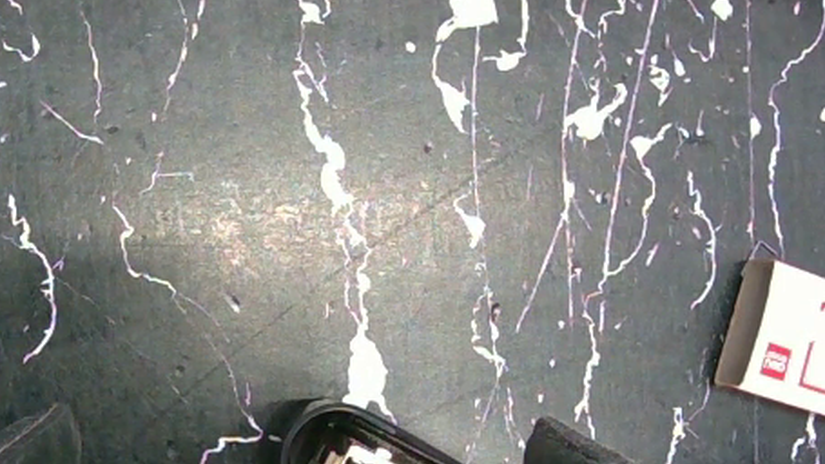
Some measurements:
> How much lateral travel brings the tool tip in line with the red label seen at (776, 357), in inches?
Maybe 5.5 inches to the right.
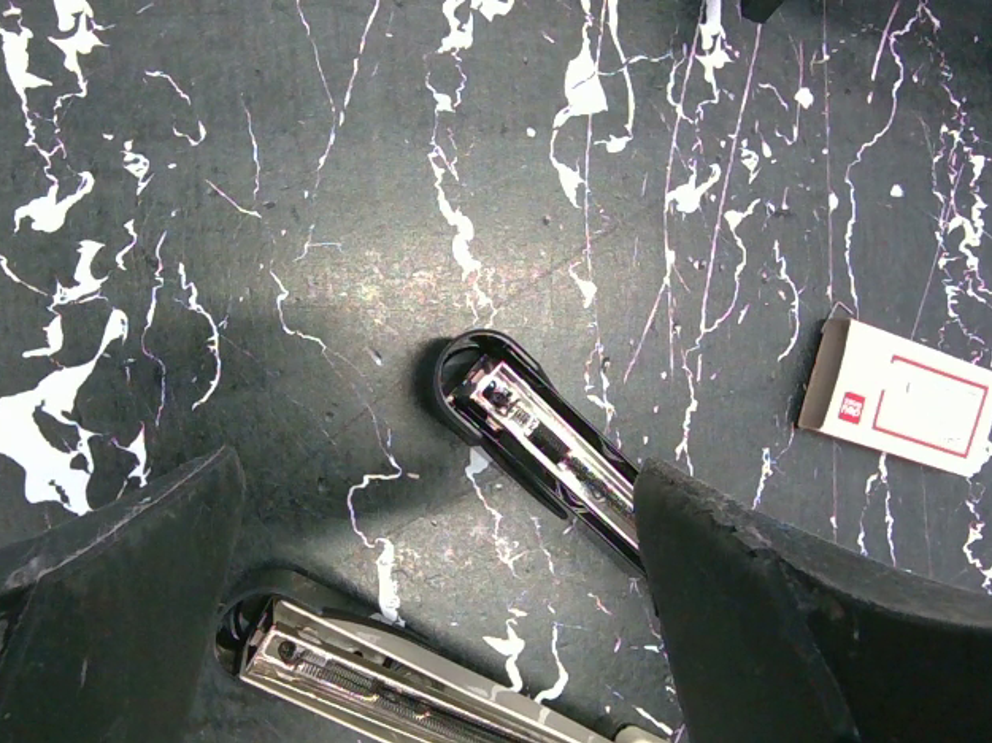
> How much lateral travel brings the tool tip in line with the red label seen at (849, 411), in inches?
Maybe 5.5 inches to the right.
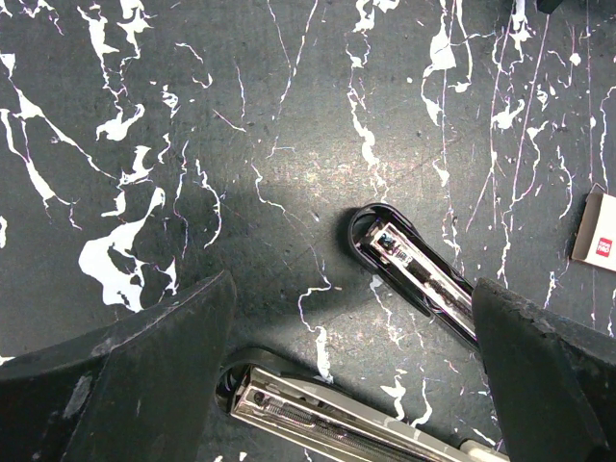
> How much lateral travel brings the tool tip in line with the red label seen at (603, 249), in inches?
Maybe 5.5 inches to the right.
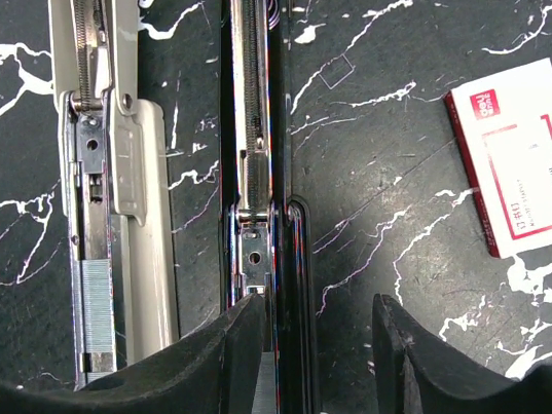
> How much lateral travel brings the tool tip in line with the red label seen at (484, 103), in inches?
Maybe 2.5 inches to the right.
